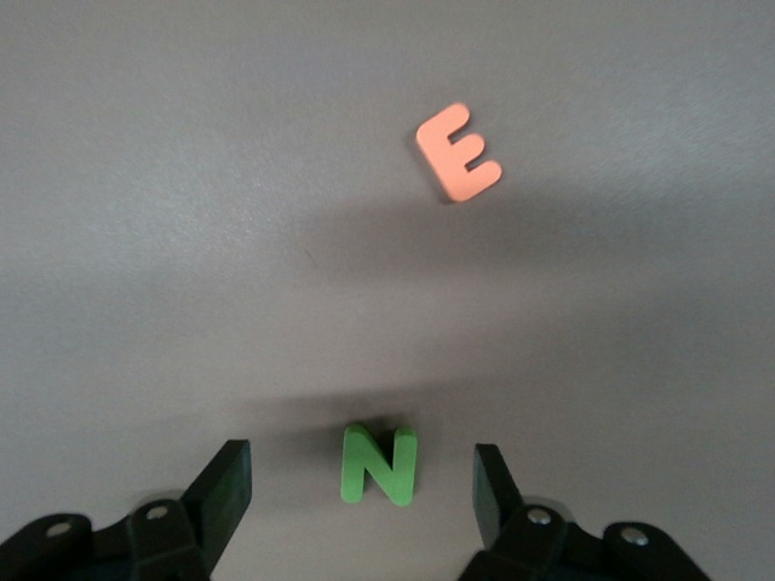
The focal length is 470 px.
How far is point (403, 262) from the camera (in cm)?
18.4
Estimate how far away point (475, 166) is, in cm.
17.8
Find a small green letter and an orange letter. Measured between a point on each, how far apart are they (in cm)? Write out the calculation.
Small green letter: pixel (361, 456), depth ≈ 18.8 cm
Orange letter: pixel (448, 157), depth ≈ 17.0 cm
Offset across the image ≈ 11.9 cm
Depth offset = 18.8 - 17.0 = 1.8 cm
Straight-line distance = √(offset across the image² + depth offset²) = √(11.9² + 1.8²) = 12.0 cm
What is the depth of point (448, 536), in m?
0.203
